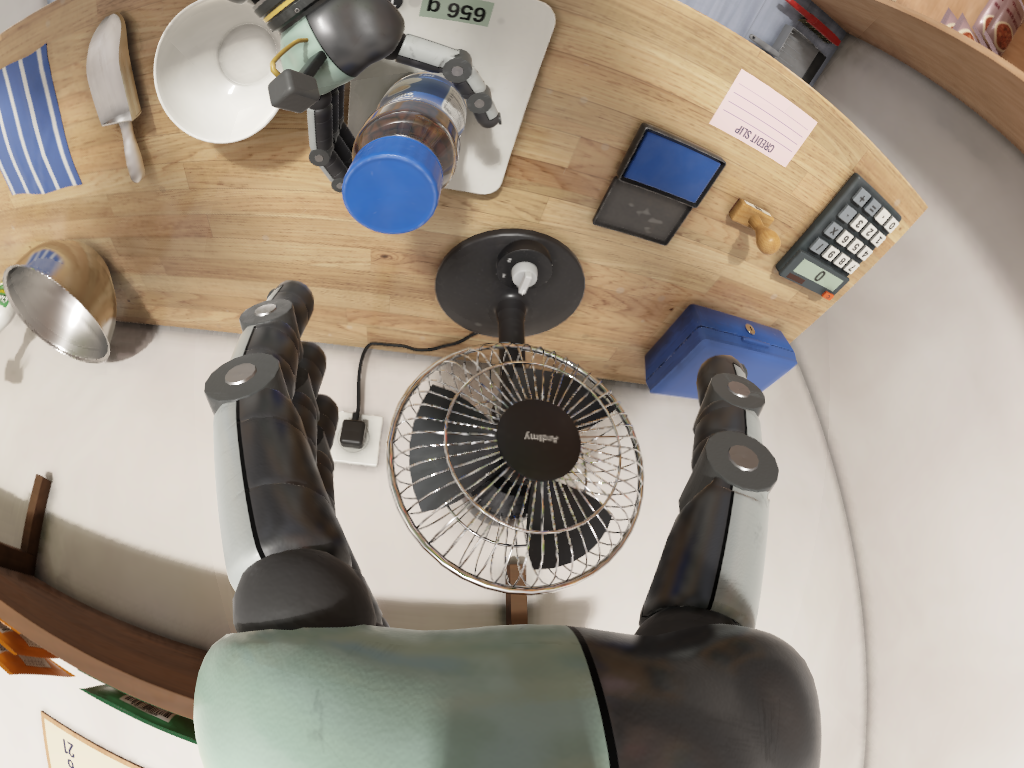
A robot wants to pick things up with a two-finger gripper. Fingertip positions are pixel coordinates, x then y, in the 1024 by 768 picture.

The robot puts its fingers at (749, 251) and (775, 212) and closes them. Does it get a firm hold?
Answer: Yes

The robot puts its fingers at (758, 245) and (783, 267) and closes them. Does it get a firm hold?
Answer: No

